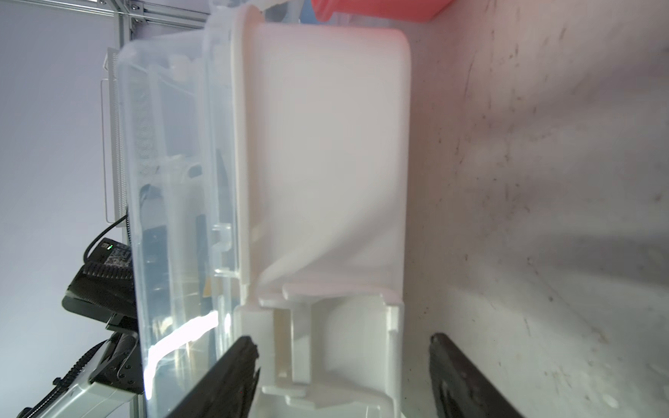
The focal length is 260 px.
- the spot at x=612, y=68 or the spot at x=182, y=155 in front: The spot at x=612, y=68.
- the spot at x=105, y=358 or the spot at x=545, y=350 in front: The spot at x=545, y=350.
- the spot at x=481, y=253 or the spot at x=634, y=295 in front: The spot at x=634, y=295.
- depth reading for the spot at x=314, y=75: 9.6 centimeters.
